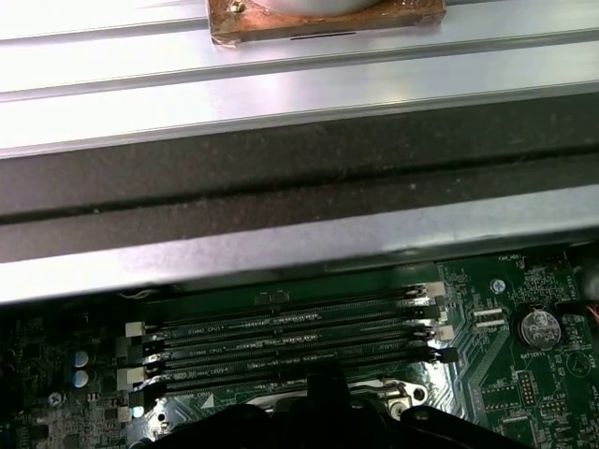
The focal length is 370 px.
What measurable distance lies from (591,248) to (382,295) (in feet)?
0.385

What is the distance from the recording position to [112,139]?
23.4 centimetres

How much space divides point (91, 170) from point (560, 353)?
22.5cm

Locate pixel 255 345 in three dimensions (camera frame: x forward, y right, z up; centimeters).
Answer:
(18.4, -2.2, -5.8)

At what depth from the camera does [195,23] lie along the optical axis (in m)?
0.250

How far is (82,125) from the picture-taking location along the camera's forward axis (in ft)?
0.772

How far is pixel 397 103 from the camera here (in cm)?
24.2

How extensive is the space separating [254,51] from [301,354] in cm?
19.4

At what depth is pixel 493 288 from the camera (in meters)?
0.193

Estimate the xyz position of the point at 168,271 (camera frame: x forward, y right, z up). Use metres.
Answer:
(0.046, -0.016, -0.005)

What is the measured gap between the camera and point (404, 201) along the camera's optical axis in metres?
0.048

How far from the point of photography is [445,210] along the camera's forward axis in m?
0.048

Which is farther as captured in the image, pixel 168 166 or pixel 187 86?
pixel 187 86

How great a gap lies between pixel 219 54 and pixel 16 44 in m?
0.137

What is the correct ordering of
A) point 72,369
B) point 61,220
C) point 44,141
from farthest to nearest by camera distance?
point 44,141 → point 72,369 → point 61,220

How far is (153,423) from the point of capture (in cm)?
17.6

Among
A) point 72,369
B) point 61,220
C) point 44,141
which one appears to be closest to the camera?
point 61,220

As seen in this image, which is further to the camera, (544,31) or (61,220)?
(544,31)

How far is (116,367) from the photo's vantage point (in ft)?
0.594

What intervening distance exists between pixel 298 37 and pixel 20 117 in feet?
0.618

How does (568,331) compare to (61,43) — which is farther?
(61,43)

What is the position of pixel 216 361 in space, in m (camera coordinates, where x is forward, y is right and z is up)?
(0.182, -0.040, -0.065)

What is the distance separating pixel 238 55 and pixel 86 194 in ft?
0.751
